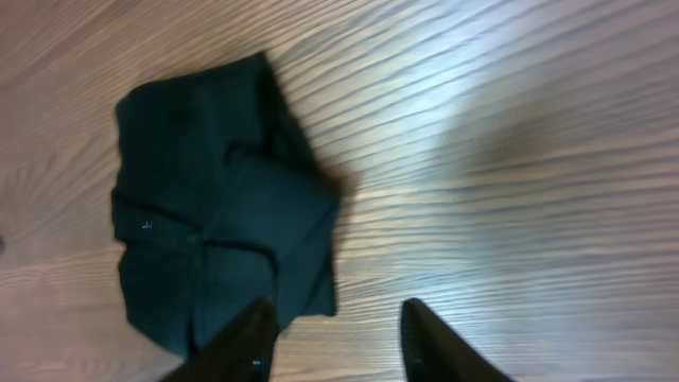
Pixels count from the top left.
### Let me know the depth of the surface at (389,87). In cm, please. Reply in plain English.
The depth at the surface at (389,87) is 23.4 cm.

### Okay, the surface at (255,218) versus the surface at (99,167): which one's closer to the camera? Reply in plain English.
The surface at (255,218) and the surface at (99,167) differ in depth, and the closer of them is the surface at (255,218).

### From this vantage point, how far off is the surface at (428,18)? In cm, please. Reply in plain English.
The photo places the surface at (428,18) at a depth of 21.4 cm.

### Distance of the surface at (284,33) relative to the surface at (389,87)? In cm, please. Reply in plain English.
Measured in 3D, the distance from the surface at (389,87) to the surface at (284,33) is 8.8 cm.

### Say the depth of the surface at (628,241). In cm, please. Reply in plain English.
The distance from the camera to the surface at (628,241) is 20.8 cm.

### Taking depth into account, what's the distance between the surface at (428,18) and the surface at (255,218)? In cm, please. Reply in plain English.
The direct distance between the surface at (428,18) and the surface at (255,218) works out to 18.2 cm.

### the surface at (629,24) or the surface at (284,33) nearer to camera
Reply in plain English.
Between the surface at (284,33) and the surface at (629,24), the nearer to the camera turns out to be the surface at (629,24).

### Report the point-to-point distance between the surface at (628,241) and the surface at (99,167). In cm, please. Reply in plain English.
As the crow flies, the surface at (628,241) to the surface at (99,167) is 46.8 cm.

